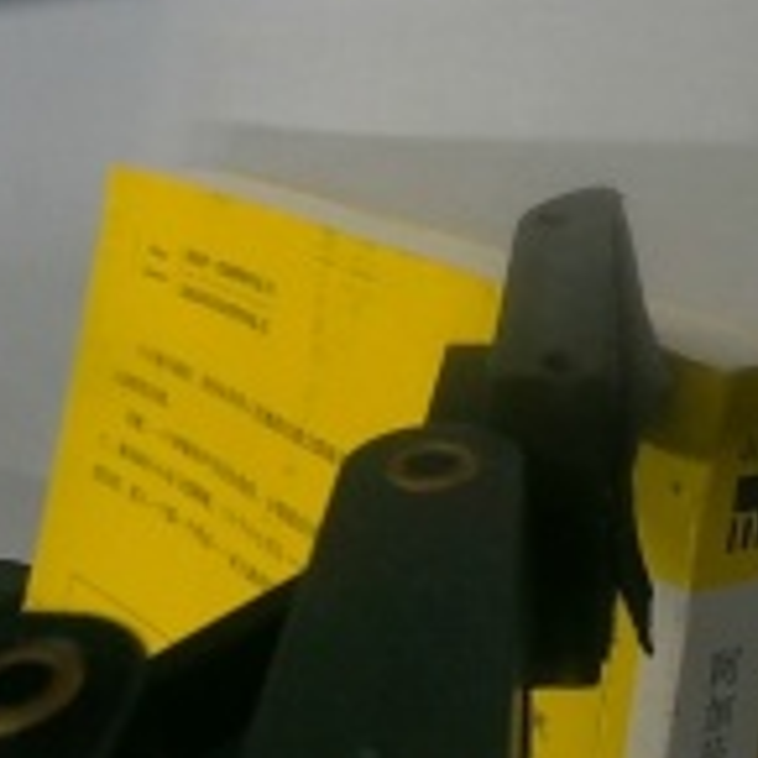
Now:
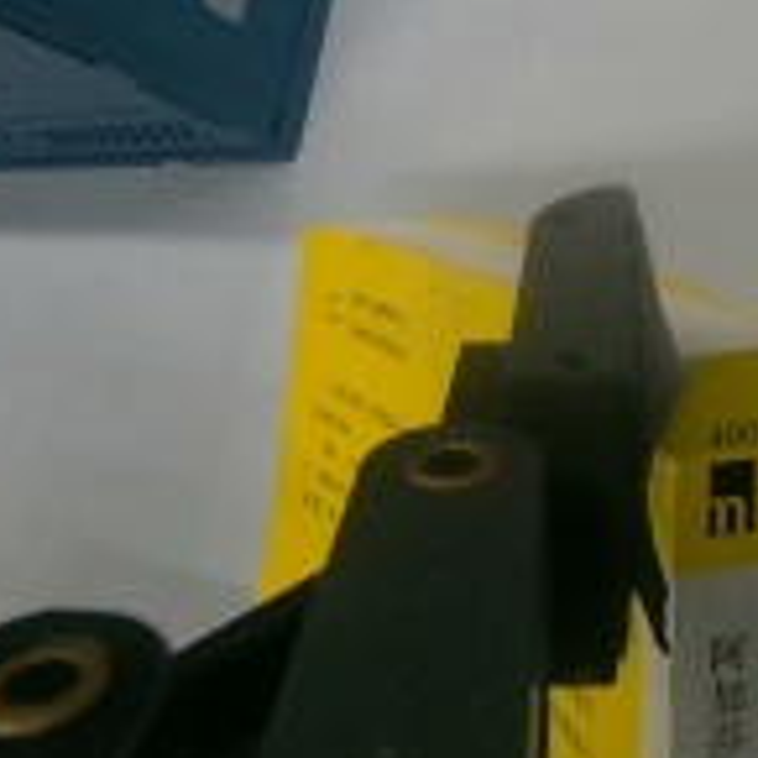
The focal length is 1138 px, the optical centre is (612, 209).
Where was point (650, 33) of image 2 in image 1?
out of view
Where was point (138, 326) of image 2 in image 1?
[39, 103]
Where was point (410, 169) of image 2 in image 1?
out of view
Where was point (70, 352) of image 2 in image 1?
out of view
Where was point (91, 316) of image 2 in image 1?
out of view
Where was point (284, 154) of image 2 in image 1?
out of view
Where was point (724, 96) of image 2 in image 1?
out of view
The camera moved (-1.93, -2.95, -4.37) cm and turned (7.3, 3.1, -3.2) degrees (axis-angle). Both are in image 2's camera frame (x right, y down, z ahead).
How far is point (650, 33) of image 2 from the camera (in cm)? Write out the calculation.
Same point in image 1: out of view, so can't triangulate
Depth by eye ≈ 23.9 cm
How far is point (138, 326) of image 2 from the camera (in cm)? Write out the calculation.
Same point in image 1: (39, 103)
Lens distortion: small
With the camera's turn undone = (39, 103) rotated by (-7.3, -3.1, 3.2) degrees = (-34, 213)
Shift in x = -34 − 138 = -172 px
Pixels from centre = -34 − 612 = -646 px
Depth = (focal length × move right − pixels from centre × move ahead) ÷ shift = (1138 × (-1.93) − (-646) × (-4.37)) ÷ (-172) = (-2196.34 − 2823.02) ÷ (-172) = -5019.36 ÷ (-172) = 29.2 cm
